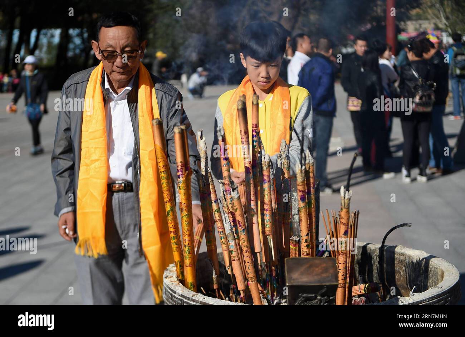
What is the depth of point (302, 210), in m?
1.682
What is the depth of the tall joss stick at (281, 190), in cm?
187.1
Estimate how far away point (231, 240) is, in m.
1.764
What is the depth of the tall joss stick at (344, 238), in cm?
162.7
